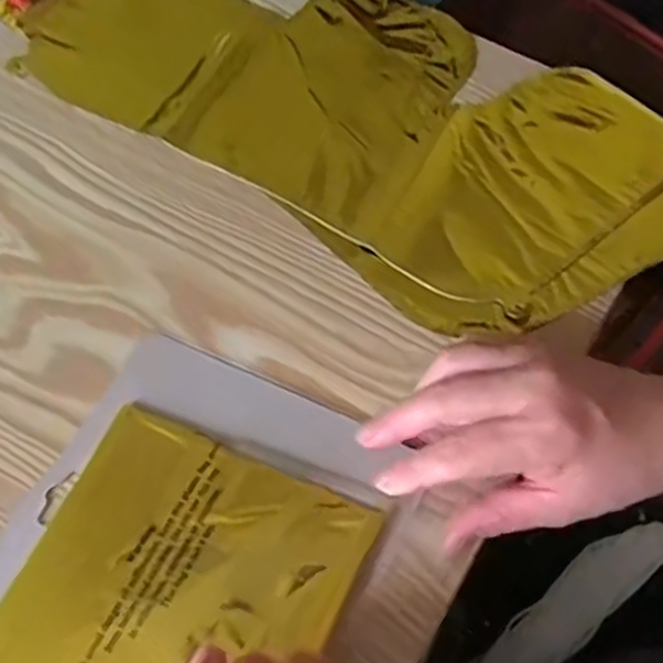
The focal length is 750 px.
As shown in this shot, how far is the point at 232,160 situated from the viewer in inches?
17.93

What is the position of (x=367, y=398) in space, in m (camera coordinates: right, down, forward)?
(0.019, 0.035, 0.380)

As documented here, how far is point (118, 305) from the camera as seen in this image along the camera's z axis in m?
0.408

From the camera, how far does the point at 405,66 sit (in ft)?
1.655

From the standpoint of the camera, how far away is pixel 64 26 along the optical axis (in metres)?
0.512

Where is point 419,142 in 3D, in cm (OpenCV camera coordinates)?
(5.5, -11.4, 46.8)

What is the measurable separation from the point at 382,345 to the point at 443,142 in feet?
0.484

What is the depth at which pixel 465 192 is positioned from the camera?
45.0 cm

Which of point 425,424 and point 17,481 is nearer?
point 425,424

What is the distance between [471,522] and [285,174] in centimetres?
23.7

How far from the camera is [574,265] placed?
1.375 feet

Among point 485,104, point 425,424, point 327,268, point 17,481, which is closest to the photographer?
point 425,424

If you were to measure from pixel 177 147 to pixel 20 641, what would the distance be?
28.7cm

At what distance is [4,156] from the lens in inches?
18.16

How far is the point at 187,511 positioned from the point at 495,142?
290mm

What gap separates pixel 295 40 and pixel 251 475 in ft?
0.986

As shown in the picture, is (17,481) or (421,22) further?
(421,22)

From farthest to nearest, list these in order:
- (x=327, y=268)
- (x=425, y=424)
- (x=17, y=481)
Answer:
(x=327, y=268) > (x=17, y=481) > (x=425, y=424)

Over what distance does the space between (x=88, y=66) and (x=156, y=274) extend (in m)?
0.166

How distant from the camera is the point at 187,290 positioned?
16.28 inches

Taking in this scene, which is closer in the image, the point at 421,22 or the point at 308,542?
the point at 308,542

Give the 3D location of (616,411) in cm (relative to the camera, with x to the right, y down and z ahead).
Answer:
(11.9, 3.4, 30.6)

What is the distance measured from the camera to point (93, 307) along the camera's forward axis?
40.6cm
